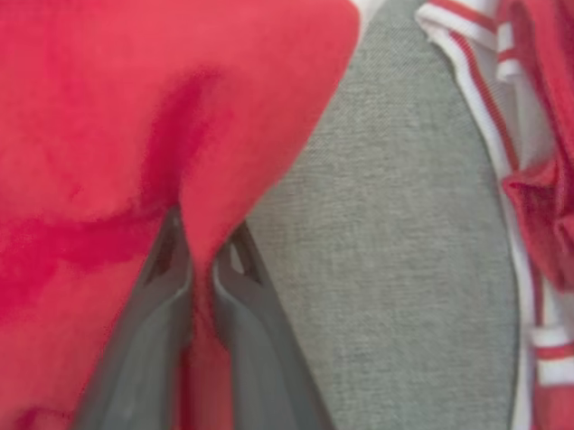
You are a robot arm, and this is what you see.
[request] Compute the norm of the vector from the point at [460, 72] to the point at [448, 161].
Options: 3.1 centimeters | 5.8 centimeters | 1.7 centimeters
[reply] 3.1 centimeters
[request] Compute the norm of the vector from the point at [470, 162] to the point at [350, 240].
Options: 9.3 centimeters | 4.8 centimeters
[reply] 4.8 centimeters
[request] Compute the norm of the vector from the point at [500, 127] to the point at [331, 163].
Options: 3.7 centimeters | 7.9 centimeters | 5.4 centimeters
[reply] 5.4 centimeters
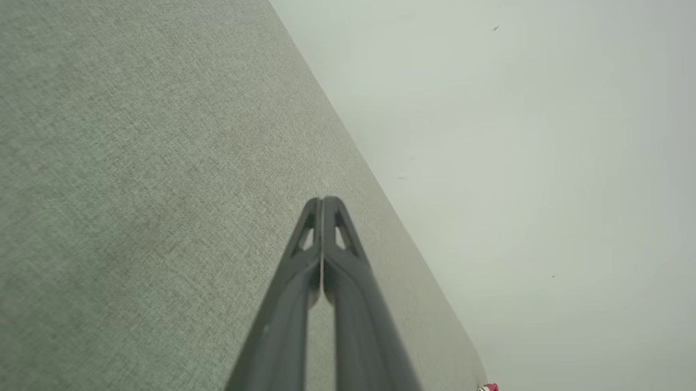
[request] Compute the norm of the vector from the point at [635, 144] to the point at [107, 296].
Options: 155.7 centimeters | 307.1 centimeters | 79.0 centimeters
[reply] 79.0 centimeters
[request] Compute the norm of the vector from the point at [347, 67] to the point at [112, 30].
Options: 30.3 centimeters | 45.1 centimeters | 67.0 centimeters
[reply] 45.1 centimeters
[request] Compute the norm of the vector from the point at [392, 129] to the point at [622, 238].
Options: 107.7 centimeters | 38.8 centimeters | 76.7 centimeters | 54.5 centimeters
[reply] 54.5 centimeters
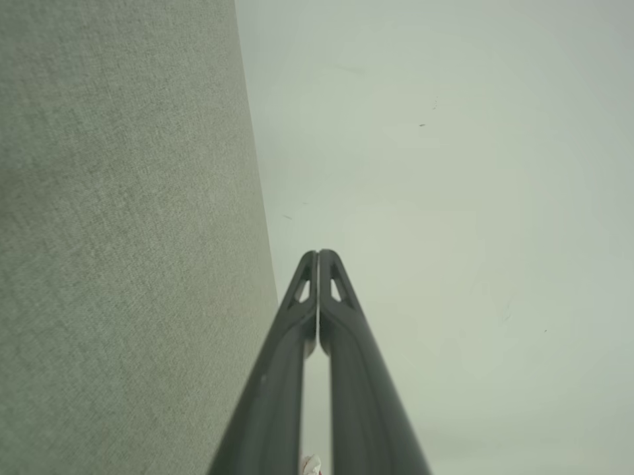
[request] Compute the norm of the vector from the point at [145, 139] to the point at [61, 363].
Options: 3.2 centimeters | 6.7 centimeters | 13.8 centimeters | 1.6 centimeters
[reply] 13.8 centimeters
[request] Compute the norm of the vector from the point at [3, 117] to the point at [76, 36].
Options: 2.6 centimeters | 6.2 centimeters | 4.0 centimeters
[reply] 6.2 centimeters
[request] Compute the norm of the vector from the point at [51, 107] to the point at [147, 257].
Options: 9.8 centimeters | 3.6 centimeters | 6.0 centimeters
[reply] 9.8 centimeters
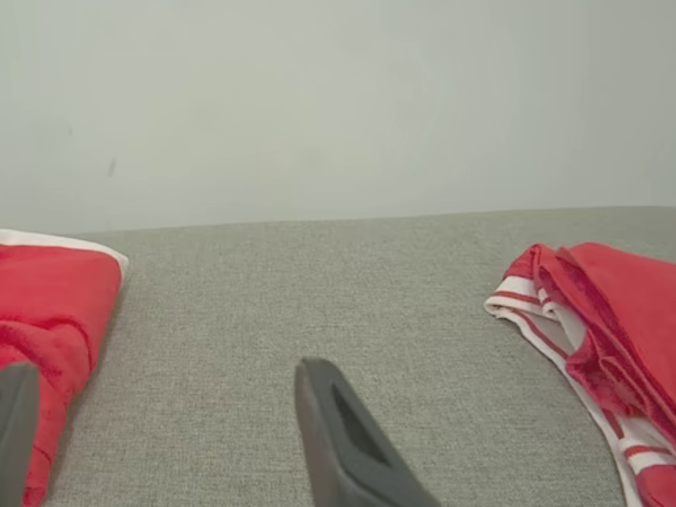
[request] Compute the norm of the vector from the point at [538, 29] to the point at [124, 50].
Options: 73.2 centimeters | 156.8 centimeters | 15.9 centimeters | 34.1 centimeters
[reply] 34.1 centimeters
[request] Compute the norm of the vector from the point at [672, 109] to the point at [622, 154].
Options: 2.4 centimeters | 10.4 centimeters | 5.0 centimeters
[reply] 5.0 centimeters
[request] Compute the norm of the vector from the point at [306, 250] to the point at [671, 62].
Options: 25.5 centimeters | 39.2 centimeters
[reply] 39.2 centimeters
